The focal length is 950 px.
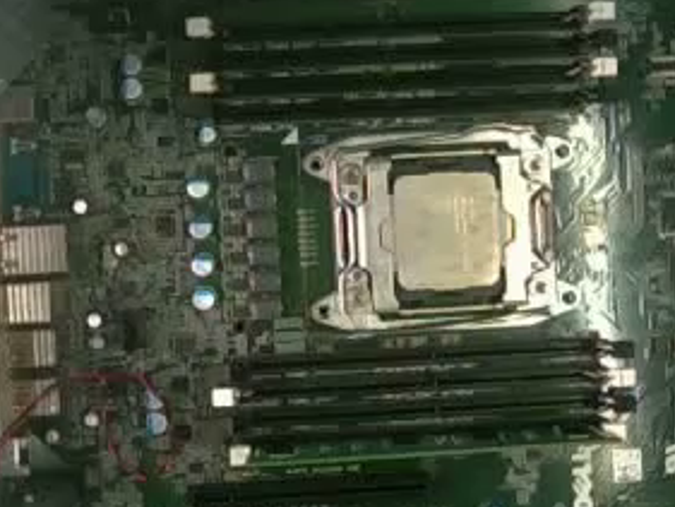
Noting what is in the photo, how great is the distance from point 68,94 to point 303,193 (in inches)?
3.77

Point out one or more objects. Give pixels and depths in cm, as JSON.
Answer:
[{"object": "socketed processor", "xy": [445, 222], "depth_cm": 35.6}]

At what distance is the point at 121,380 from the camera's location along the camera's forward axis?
0.354 meters

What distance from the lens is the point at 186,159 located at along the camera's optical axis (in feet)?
1.164

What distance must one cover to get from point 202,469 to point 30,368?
0.075 meters

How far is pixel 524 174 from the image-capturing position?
1.181 feet

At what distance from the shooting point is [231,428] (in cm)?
34.7

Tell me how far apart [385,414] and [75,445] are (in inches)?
4.64

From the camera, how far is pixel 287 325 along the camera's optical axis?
0.359m

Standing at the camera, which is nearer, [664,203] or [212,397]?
[212,397]

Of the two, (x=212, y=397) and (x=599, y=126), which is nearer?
(x=212, y=397)

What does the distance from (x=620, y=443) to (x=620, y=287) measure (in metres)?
0.060

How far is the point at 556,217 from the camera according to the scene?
14.35 inches

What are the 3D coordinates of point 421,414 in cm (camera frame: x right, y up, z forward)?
(3.2, -6.1, 36.1)

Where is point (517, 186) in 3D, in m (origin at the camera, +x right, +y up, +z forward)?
(0.067, 0.025, 0.360)

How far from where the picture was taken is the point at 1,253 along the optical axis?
1.055 feet

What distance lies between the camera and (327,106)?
0.357m
